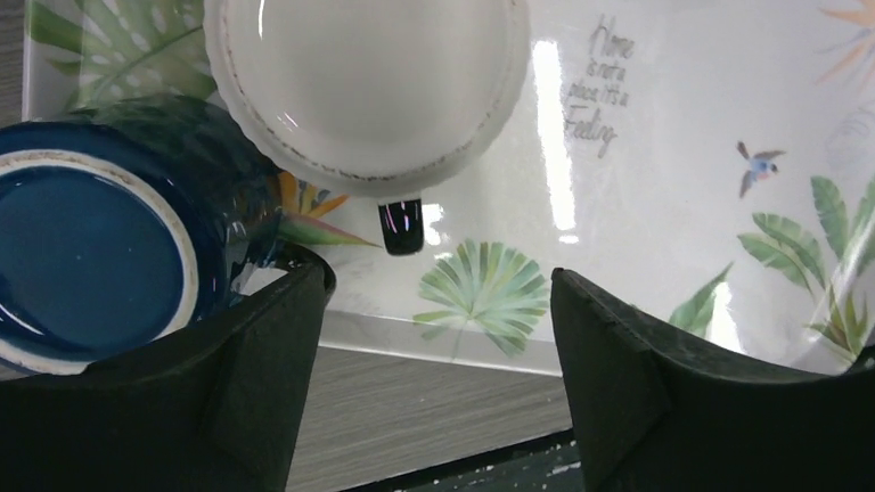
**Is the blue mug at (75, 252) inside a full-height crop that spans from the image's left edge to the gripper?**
yes

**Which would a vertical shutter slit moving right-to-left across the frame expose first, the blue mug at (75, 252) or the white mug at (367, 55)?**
the white mug

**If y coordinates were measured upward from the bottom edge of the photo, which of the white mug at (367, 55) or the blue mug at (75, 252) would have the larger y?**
the white mug

